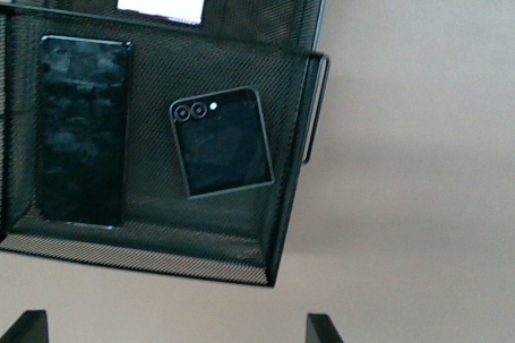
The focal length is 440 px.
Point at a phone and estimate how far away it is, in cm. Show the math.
Location: (85, 71)
Endpoints: (76, 223), (87, 38)
Size in pixels = √((87 − 76)² + (223 − 38)²) = 185 px
Physical size ≈ 16.0 cm
Depth = focal length × physical size / size in pixels = 440 × 16.0 / 185 = 38.1 cm
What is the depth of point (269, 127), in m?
0.37
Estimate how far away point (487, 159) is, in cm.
50.2
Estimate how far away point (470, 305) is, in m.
0.55
